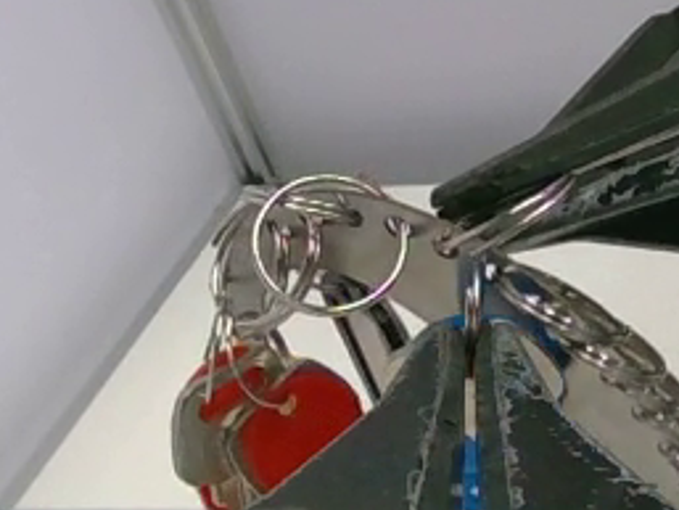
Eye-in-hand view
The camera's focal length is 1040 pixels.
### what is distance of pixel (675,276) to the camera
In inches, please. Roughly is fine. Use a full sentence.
Pixel (675,276) is at a depth of 27 inches.

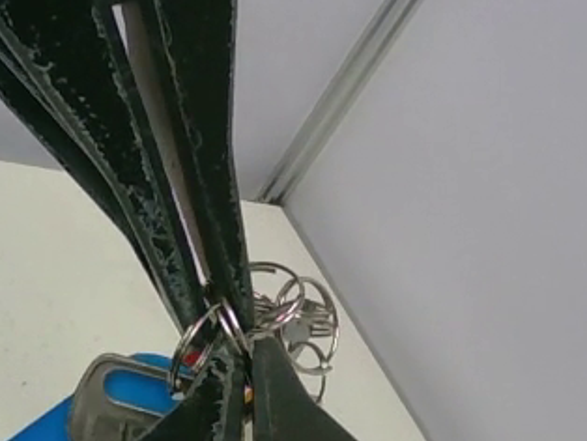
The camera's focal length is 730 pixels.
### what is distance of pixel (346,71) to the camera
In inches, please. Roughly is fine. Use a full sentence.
Pixel (346,71) is at a depth of 38 inches.

